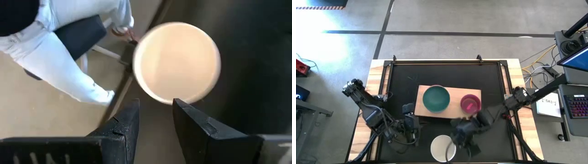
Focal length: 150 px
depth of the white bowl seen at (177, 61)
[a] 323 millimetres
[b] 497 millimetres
[a] 323 millimetres

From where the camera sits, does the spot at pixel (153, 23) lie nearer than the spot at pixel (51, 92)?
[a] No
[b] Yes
[b] Yes

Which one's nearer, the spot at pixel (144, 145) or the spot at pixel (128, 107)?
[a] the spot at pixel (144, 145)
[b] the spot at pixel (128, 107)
[b] the spot at pixel (128, 107)

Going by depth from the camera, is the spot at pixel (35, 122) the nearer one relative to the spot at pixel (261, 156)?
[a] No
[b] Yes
[a] No

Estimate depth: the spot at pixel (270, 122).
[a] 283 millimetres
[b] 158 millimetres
[a] 283 millimetres

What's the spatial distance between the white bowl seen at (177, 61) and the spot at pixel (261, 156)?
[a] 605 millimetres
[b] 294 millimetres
[b] 294 millimetres

